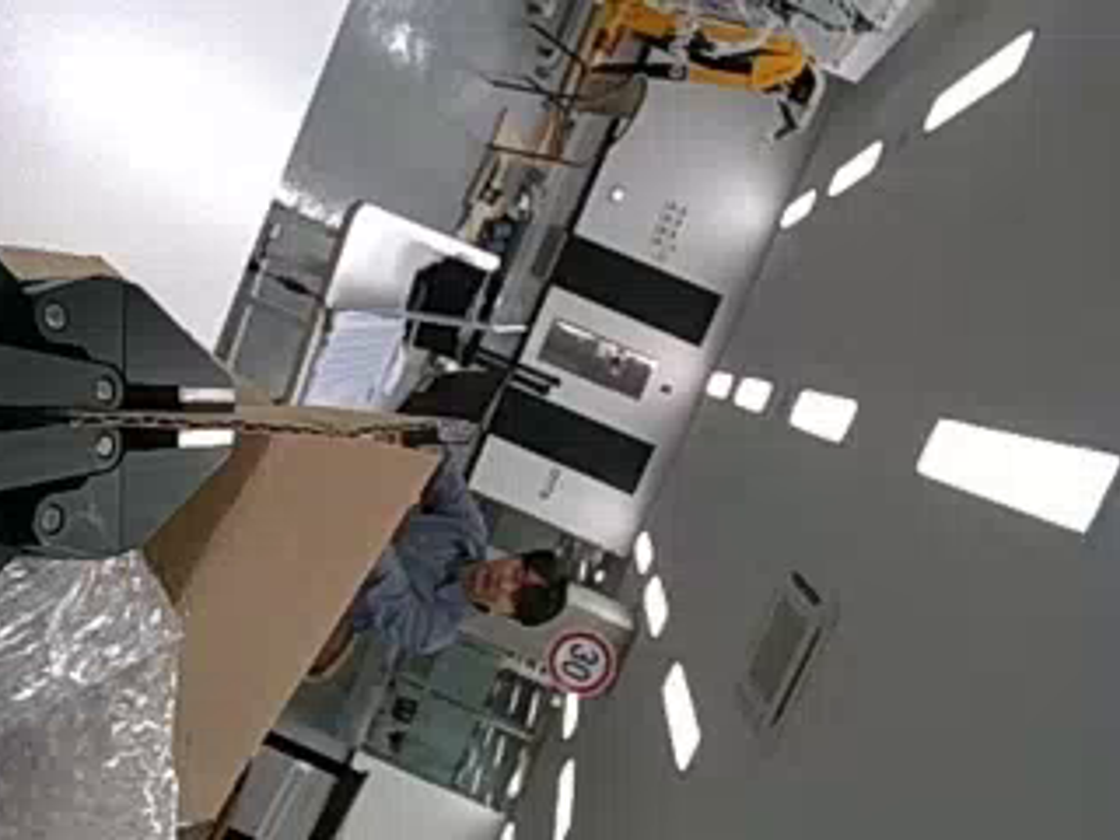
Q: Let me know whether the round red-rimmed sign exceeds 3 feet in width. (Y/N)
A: N
